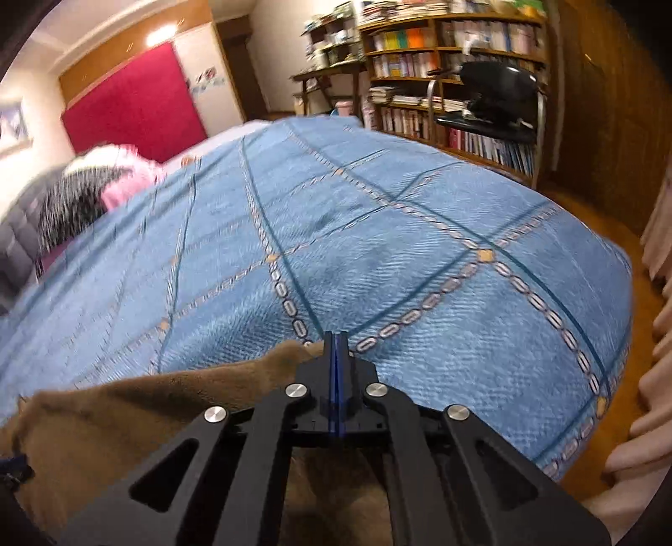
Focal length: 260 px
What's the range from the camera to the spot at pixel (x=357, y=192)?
28.0 cm.
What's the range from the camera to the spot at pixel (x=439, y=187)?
22.1 cm.
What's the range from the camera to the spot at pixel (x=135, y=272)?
31.2 cm.
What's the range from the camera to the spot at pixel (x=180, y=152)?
261.0 cm.
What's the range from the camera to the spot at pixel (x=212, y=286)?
22.8 cm.
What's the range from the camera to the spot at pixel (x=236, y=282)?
21.7 cm.
